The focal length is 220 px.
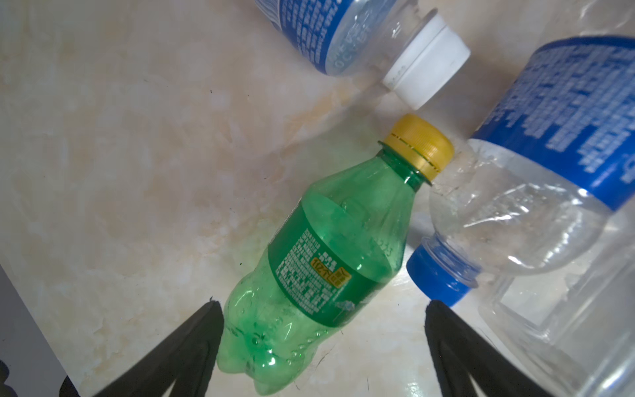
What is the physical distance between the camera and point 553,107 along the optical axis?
0.077m

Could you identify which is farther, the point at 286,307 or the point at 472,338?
the point at 286,307

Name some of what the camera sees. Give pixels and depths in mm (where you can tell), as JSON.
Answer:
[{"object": "blue label", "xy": [562, 116], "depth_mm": 75}, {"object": "green bottle", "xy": [330, 247], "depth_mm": 92}, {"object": "white-capped bottle", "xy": [378, 45]}]

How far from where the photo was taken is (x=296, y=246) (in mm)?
100

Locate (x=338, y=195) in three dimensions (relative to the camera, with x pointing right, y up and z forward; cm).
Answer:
(0.8, -0.2, 10.1)

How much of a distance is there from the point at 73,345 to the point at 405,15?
1.281ft

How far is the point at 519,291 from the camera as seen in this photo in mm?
136

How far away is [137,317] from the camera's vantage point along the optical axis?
0.677 feet

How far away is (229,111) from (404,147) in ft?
0.392

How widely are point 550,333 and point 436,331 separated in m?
0.109

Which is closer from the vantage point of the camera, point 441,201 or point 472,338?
point 472,338

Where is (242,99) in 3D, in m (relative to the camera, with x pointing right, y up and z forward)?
(-0.053, 0.056, 0.149)

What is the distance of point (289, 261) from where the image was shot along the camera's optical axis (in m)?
0.101

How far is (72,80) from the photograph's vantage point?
0.566 feet

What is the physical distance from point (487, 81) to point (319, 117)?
0.310 feet

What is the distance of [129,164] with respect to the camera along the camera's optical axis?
177 millimetres

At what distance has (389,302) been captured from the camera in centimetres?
15.7

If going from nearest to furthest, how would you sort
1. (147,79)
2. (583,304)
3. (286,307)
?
(286,307) → (583,304) → (147,79)
